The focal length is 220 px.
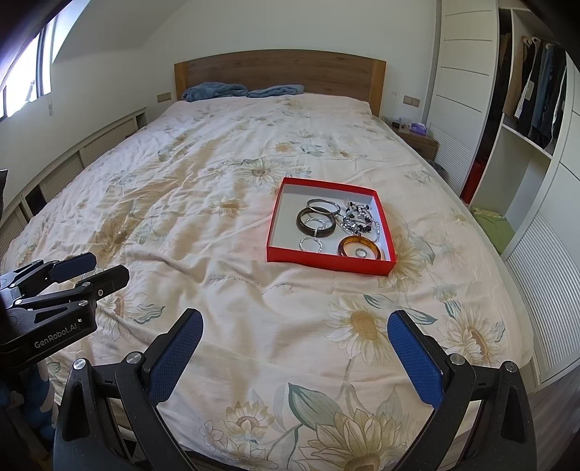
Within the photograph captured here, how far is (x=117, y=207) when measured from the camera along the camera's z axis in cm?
41.9

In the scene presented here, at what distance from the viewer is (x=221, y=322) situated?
0.875 feet

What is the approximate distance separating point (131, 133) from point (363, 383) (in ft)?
8.247

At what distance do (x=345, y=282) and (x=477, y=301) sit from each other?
0.804ft

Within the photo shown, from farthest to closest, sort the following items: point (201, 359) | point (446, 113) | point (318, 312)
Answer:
1. point (446, 113)
2. point (318, 312)
3. point (201, 359)

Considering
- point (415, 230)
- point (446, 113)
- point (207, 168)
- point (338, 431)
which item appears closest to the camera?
point (338, 431)

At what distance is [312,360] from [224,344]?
4.17 inches

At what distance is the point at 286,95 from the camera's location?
128.9 cm

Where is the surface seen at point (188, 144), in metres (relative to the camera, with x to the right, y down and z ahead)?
(-0.436, -0.417, 0.765)

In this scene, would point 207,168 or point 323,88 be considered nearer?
point 207,168

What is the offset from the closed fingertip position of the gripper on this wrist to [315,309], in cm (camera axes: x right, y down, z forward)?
(2.4, 4.3, 14.7)

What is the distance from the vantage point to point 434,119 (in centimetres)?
148.7

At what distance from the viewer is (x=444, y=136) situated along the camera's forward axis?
1.388 meters

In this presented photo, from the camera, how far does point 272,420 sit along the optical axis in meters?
0.168

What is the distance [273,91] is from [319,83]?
48.1cm

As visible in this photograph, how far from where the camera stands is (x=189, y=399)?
0.184 meters

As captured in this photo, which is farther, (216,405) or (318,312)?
(318,312)

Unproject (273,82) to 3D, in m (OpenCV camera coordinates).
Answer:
(-0.182, -1.382, 1.504)

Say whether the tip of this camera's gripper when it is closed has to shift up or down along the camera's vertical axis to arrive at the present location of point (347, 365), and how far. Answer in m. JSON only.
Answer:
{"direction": "down", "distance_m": 0.090}

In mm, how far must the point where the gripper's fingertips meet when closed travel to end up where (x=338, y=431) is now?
140

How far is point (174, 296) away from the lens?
28.9cm

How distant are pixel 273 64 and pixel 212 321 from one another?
1.974m

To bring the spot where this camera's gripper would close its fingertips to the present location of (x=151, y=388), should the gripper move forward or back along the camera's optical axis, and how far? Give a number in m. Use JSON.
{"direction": "back", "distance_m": 0.076}

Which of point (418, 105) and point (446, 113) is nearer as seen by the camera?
point (446, 113)

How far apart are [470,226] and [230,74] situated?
201.7 centimetres

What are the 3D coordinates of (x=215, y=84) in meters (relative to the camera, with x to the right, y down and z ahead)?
(-0.641, -1.297, 1.352)

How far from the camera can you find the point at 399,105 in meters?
1.627
